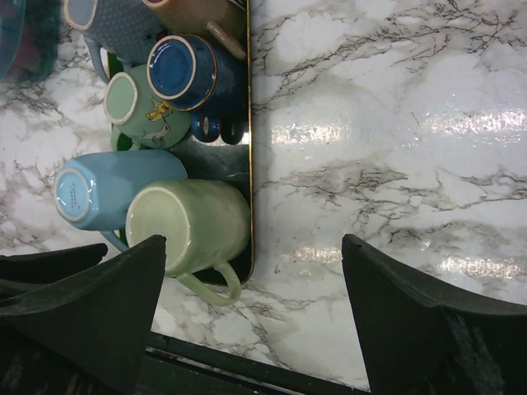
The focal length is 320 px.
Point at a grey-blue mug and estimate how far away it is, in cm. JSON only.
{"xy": [121, 26], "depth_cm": 29.5}
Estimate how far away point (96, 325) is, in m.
0.089
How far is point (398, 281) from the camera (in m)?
0.088
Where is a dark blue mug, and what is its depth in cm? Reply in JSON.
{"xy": [193, 73], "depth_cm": 25.1}
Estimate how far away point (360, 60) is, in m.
0.278
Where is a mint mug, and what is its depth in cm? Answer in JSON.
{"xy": [202, 216], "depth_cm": 26.4}
